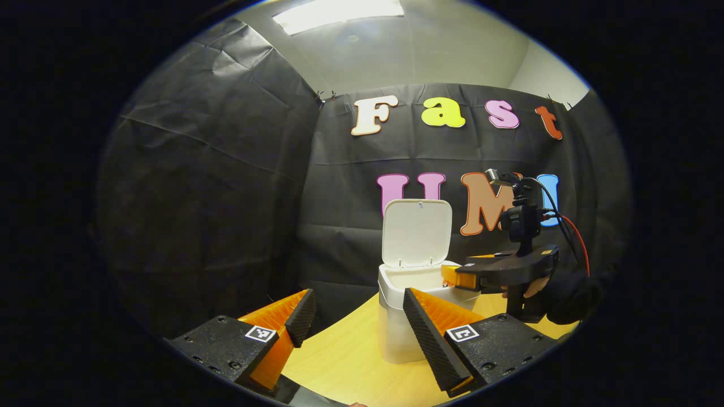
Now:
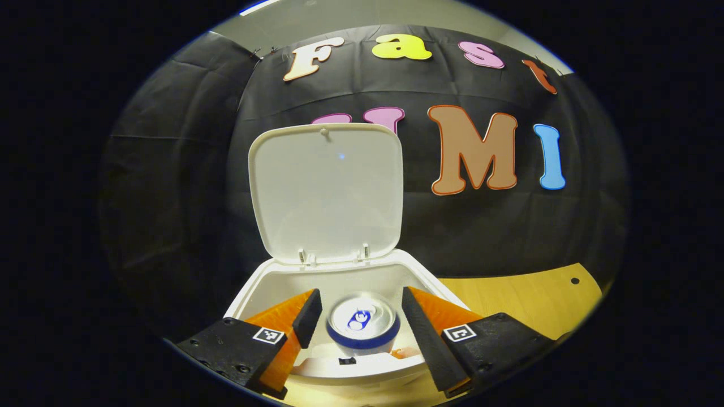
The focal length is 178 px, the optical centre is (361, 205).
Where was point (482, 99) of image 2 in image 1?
[498, 162]
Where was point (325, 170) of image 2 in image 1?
[419, 222]
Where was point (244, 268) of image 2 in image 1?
[299, 284]
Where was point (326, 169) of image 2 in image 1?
[420, 222]
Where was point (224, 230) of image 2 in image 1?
[292, 252]
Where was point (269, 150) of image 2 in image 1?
[393, 210]
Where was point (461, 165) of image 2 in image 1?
[480, 215]
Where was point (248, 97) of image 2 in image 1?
[318, 141]
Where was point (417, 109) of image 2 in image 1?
[453, 173]
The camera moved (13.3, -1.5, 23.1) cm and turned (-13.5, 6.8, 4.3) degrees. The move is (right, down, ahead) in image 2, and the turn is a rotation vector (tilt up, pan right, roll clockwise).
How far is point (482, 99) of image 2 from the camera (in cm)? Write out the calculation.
Same point in image 1: (498, 162)
Lens distortion: too large to triangulate
Depth: about 37.6 cm
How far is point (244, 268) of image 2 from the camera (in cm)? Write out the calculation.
Same point in image 1: (299, 284)
Lens distortion: too large to triangulate
Depth: about 64.1 cm
